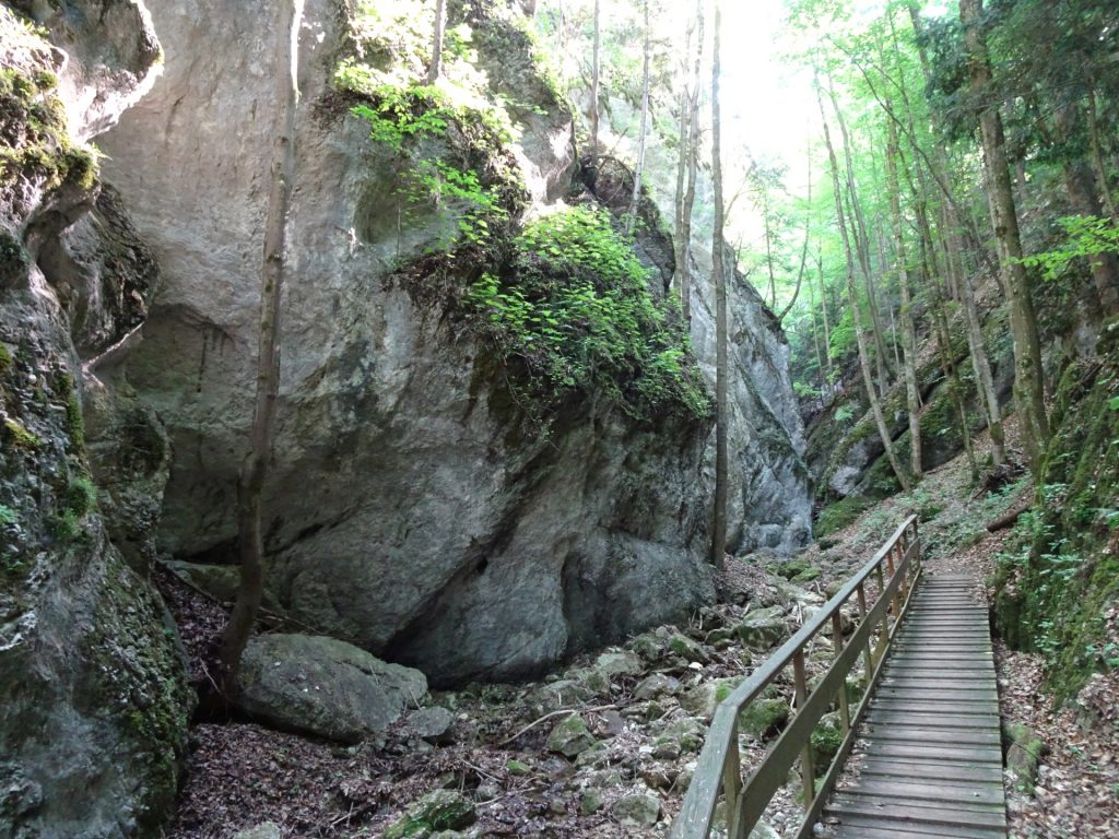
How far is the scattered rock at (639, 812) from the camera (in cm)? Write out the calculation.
Edge pixels: (611, 809), (661, 809)
True size ≈ 38.2 cm
Apparent size = 661 − 611 = 50 px
Focal length ≈ 650 px
Depth = focal length × true size / apparent size = 650 × 38.2 / 50 = 496.6 cm
